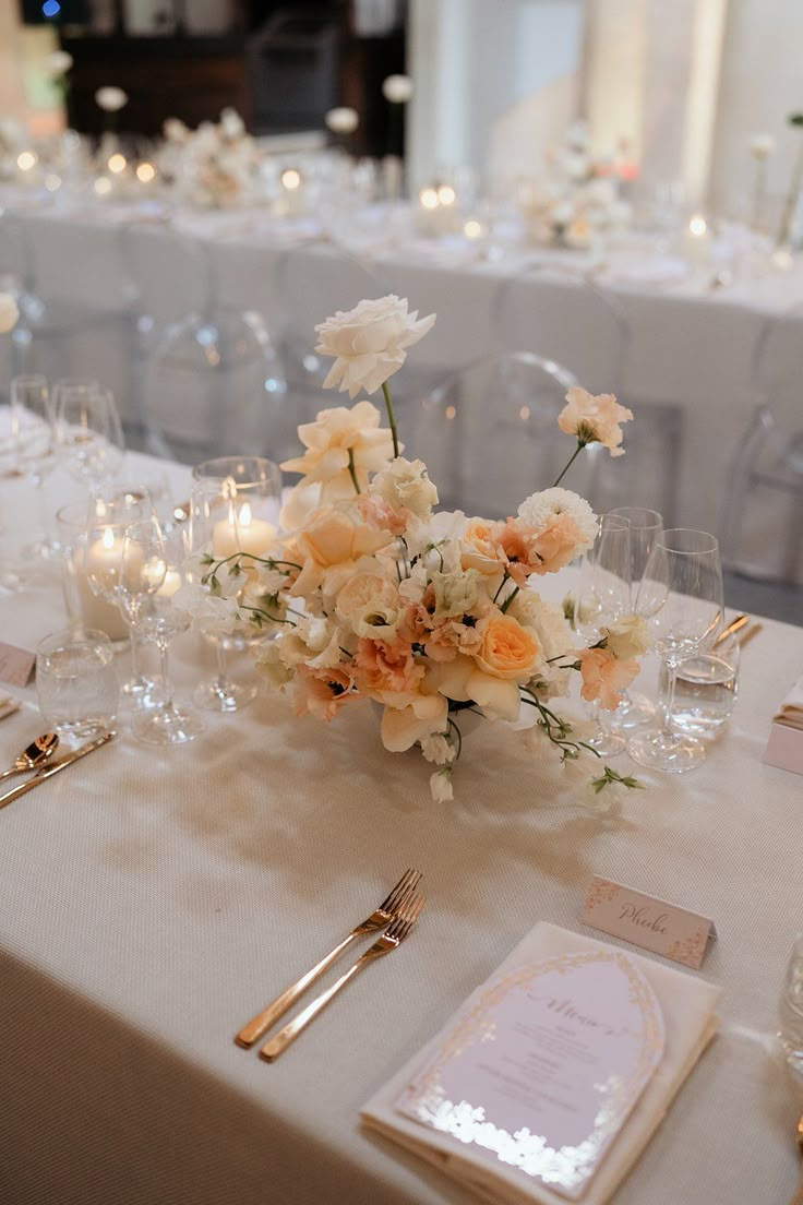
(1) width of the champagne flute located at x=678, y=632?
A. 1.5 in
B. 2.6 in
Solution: B
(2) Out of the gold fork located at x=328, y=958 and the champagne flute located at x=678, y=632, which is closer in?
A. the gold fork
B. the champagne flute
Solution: A
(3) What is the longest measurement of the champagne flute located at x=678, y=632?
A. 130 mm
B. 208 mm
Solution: B
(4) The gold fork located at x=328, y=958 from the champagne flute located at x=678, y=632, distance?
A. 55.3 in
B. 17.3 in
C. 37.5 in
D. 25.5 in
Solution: B
